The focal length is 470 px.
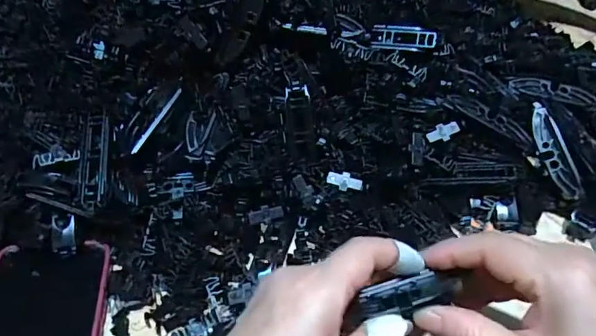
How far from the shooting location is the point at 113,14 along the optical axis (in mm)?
350

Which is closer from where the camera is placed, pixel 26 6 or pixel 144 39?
pixel 144 39

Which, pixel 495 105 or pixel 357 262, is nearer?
pixel 357 262

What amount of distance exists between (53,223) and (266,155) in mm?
158

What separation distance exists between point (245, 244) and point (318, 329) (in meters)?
0.145

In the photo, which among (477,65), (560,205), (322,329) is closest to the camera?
(322,329)

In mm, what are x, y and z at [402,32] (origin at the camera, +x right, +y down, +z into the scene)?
(86, -111, 384)

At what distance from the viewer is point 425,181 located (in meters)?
0.359

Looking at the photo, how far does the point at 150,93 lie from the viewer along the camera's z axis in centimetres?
34.6

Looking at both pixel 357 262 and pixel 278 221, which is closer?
pixel 357 262

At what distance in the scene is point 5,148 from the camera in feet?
1.131

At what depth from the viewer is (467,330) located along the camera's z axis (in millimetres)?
221

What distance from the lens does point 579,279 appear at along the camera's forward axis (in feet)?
0.646

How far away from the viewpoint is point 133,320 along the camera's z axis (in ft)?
1.037

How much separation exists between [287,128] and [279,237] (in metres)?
0.082

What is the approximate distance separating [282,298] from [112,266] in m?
0.191

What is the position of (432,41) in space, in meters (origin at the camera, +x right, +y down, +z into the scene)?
(0.108, -0.102, 0.376)

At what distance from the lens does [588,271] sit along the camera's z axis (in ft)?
0.647

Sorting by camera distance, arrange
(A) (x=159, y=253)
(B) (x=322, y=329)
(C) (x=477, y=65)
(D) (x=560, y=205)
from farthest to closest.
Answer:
(C) (x=477, y=65) → (D) (x=560, y=205) → (A) (x=159, y=253) → (B) (x=322, y=329)

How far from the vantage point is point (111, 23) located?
342mm

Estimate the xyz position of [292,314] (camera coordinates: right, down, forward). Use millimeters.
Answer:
(-2, 63, 201)

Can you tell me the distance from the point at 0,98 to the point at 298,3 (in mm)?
248

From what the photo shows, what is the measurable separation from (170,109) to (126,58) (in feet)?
0.157
